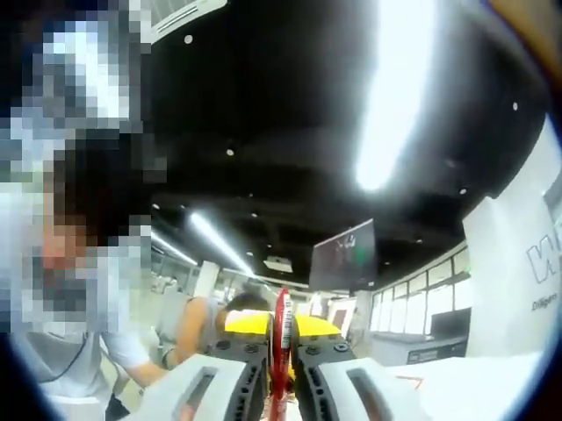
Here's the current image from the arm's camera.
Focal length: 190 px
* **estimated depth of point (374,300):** 556.8 centimetres
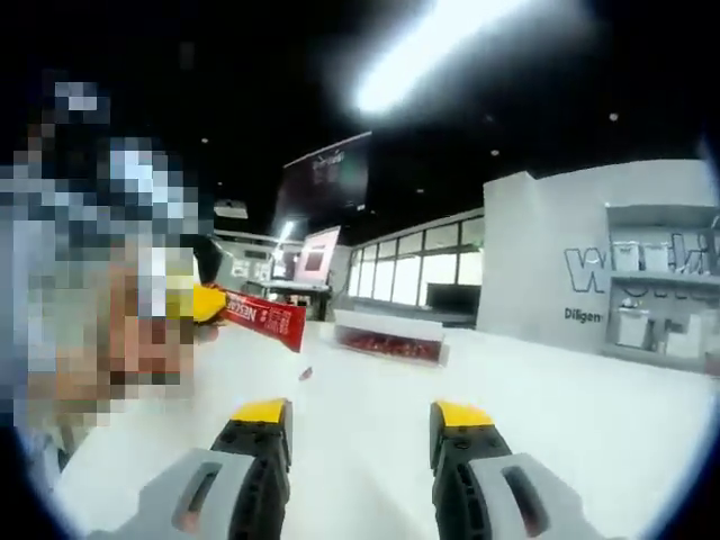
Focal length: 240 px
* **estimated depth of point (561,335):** 187.4 centimetres
